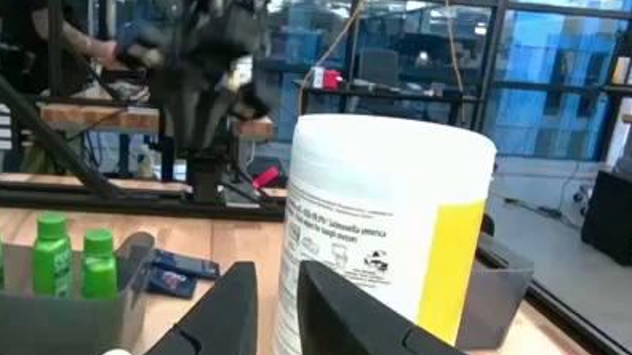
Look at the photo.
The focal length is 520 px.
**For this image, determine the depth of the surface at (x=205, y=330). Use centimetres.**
I'd say 7.2 centimetres.

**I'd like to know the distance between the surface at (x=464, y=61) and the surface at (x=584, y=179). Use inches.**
I'd say 53.4 inches.

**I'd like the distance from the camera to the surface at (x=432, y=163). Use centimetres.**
I'd say 25.3 centimetres.

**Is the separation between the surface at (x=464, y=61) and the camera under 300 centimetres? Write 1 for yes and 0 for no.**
0

